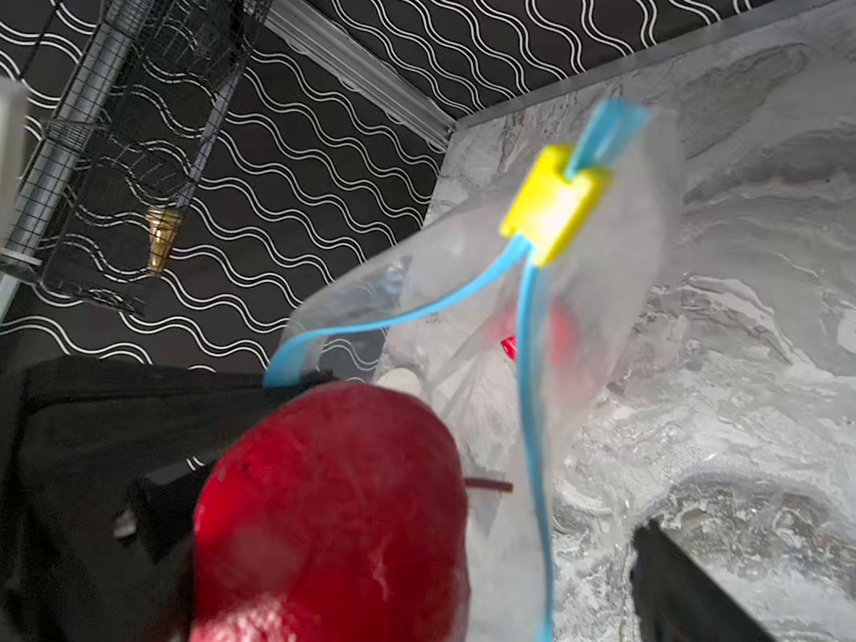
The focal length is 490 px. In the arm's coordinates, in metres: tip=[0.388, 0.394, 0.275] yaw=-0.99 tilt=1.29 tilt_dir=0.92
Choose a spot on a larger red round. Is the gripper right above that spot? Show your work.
Larger red round: at (333, 560)
Going straight down, the gripper lands at: (418, 558)
Offset right in the picture ≈ 0.002 m
Offset up in the picture ≈ -0.002 m
Picture right, in the arm's axes = (cos(yaw), sin(yaw)) = (cos(-0.99), sin(-0.99)) = (0.549, -0.836)
Picture up, in the arm's axes = (-sin(yaw), cos(yaw)) = (0.836, 0.549)
Move = offset right × picture right + offset up × picture up = 0.002 × (0.549, -0.836) + (-0.002) × (0.836, 0.549) = (-0.001, -0.003) m
New position = tip + move = (0.388, 0.394) + (-0.001, -0.003) = (0.387, 0.391) m
Distance to move = √((-0.001)² + (-0.003)²) = 0.003 m
Lined up (within 0.02 m)? 0.003 < 0.02, so yes
